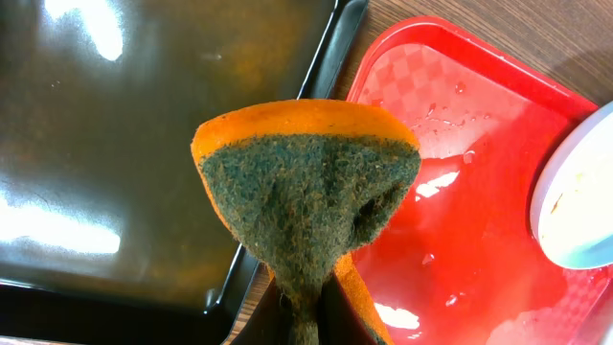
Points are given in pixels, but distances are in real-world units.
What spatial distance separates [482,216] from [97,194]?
0.31m

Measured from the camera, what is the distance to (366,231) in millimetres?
84

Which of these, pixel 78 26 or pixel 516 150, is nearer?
pixel 78 26

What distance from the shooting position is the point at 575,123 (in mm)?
274

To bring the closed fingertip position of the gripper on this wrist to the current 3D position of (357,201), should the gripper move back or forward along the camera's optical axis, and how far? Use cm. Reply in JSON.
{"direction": "back", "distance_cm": 1.7}

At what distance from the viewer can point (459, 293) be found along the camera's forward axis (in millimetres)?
306

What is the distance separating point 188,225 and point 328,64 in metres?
0.14

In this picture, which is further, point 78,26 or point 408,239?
point 408,239

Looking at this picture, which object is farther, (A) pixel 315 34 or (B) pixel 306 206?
(A) pixel 315 34

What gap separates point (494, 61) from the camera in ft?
0.73

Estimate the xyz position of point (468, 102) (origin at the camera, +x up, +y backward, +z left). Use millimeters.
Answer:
(56, -243, -127)

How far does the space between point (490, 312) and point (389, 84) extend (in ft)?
0.89

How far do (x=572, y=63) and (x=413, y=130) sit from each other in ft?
0.50

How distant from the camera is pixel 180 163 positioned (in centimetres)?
20.5

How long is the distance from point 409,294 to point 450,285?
0.04m

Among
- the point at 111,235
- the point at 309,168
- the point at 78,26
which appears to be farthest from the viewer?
the point at 111,235

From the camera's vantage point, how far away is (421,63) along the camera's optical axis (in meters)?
0.22

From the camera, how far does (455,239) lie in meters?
0.28

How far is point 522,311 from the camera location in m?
0.34

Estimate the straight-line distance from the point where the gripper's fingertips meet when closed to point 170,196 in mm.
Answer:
149

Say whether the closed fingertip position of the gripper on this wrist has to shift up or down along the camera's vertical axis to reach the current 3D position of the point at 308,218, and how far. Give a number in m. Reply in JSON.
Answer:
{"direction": "up", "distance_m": 0.023}

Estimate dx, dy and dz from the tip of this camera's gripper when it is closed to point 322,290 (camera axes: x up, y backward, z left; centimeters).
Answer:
(0.4, 1.7, -0.5)

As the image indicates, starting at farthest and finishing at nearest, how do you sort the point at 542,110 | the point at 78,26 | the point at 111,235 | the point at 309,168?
the point at 542,110
the point at 111,235
the point at 78,26
the point at 309,168

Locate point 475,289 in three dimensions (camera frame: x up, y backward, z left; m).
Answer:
(-0.117, -0.310, -0.169)

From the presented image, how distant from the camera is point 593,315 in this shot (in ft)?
1.22

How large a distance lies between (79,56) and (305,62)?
5.15 inches

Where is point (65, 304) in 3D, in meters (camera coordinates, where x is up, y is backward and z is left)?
(-0.089, -0.210, 0.165)
